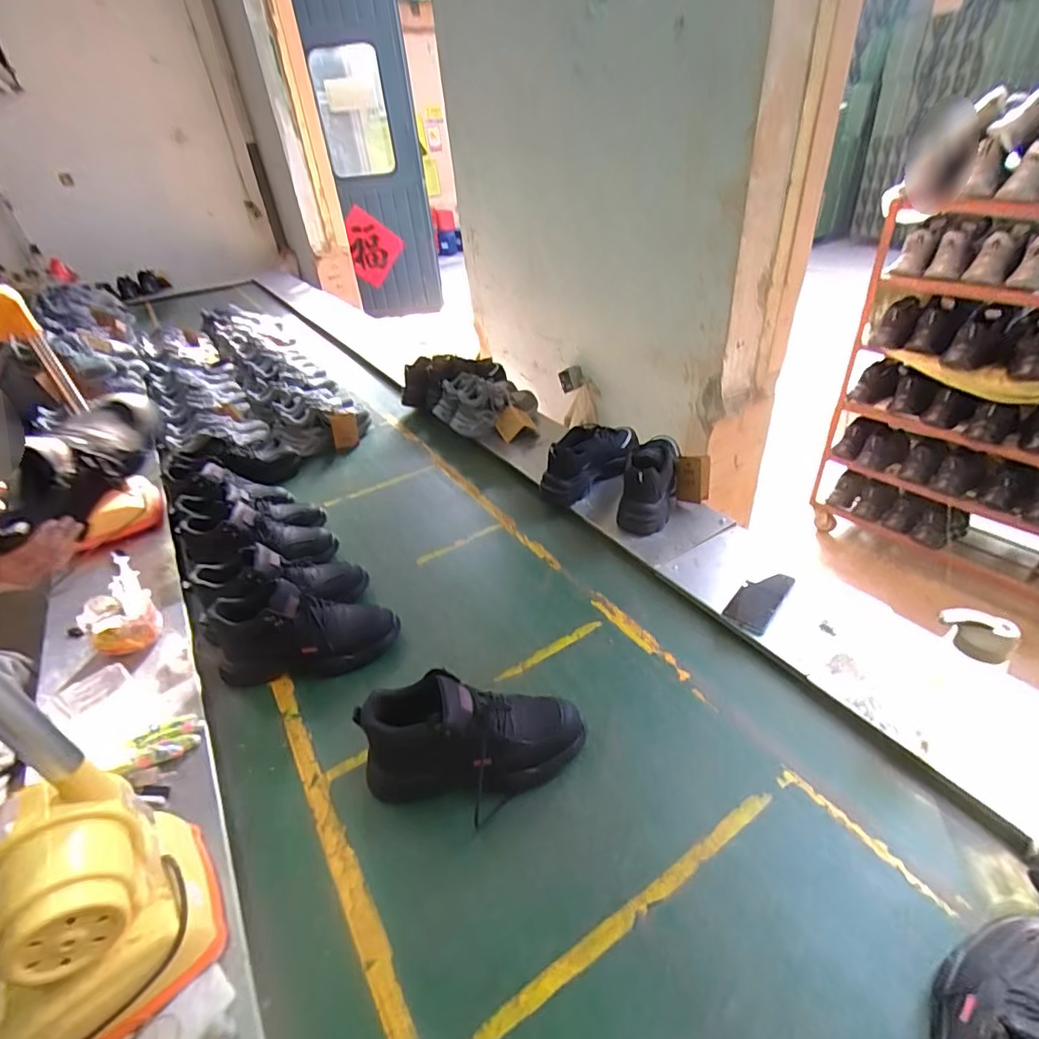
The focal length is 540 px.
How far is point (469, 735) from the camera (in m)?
0.700
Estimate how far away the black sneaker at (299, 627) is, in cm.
94.9
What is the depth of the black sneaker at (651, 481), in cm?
118.9
